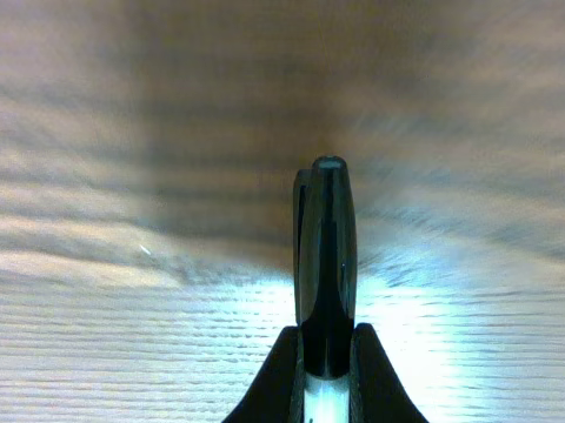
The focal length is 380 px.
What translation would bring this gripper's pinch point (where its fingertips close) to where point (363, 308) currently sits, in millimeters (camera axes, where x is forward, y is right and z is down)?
(21, 16, -4)

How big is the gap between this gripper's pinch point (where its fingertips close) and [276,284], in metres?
0.026

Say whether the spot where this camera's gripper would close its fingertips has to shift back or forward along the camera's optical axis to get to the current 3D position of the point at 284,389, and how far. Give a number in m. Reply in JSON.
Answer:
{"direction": "back", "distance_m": 0.031}

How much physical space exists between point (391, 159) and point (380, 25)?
0.107 feet

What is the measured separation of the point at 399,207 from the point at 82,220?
0.295 feet

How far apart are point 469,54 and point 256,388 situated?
3.44 inches

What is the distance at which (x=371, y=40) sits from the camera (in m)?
0.089

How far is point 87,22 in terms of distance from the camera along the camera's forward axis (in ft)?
0.313

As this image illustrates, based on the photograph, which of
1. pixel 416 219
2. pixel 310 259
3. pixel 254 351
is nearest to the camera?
pixel 310 259

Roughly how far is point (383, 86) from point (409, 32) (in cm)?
1.4

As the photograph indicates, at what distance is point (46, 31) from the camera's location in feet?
0.319

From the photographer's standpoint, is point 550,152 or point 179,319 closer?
point 550,152

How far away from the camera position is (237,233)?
111 millimetres

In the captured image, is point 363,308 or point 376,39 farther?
point 363,308

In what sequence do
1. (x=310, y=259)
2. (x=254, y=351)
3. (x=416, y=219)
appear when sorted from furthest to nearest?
(x=254, y=351), (x=416, y=219), (x=310, y=259)

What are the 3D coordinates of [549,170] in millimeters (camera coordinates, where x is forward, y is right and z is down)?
(96, 72, -11)

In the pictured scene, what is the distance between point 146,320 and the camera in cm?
12.5

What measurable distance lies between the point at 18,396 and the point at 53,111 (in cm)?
10.4

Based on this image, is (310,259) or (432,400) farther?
(432,400)

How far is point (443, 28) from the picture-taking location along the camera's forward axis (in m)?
0.087

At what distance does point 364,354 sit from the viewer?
0.075 m

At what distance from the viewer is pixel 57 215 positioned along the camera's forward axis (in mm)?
115

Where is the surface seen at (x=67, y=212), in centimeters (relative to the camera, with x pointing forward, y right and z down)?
(11.4, -6.0, 0.0)

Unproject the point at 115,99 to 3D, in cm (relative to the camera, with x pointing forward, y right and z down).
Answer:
(10.1, -4.2, -2.9)

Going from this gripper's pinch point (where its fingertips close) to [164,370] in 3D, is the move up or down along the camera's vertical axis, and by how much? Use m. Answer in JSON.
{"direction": "down", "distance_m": 0.020}

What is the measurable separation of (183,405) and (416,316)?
3.43 inches

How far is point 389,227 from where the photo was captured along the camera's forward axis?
0.106 meters
